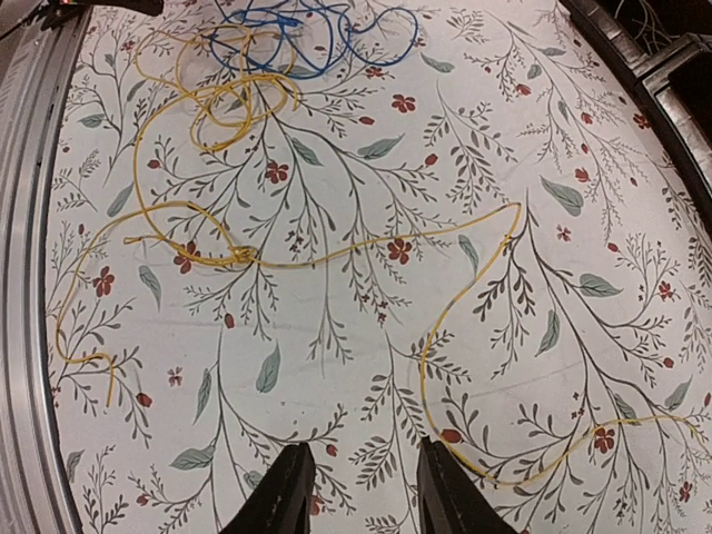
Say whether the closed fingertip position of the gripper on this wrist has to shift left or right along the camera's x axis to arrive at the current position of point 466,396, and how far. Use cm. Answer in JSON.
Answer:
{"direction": "right", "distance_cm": 5.5}

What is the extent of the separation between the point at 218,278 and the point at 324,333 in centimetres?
6.7

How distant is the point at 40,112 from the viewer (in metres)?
0.257

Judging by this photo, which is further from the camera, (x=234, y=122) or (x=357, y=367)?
(x=234, y=122)

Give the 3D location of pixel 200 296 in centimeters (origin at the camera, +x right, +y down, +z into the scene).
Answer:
(-8.8, 1.8, 20.0)

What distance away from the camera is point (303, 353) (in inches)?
7.47

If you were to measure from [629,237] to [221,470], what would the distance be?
28.1 cm

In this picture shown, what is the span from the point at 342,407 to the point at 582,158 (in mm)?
221

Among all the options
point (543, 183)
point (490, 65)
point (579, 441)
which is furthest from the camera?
point (490, 65)

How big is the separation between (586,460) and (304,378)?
0.540ft

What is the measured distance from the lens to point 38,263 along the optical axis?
20.9 cm

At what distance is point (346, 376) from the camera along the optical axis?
7.31 inches

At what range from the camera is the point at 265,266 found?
20.4cm

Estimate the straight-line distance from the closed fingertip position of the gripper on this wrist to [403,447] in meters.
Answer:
0.092

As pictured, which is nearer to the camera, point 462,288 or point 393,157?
point 462,288

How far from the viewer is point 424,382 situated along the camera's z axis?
0.604 feet

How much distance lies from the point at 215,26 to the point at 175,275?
0.744ft

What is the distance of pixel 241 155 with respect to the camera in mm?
227

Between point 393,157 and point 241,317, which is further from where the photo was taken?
point 393,157

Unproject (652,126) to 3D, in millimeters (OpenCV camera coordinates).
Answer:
(243, -114, 232)

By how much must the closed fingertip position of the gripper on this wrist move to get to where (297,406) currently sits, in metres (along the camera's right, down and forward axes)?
(-0.031, 0.019, 0.088)

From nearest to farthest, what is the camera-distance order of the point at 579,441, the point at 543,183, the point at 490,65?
the point at 579,441 < the point at 543,183 < the point at 490,65

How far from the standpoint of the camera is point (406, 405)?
181 millimetres

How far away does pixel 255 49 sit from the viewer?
0.847 feet

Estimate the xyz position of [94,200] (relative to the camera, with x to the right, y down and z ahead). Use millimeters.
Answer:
(-186, -45, 222)

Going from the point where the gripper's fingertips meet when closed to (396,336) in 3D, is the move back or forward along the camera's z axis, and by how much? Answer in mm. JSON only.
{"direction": "forward", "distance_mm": 98}

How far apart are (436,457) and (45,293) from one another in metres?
0.267
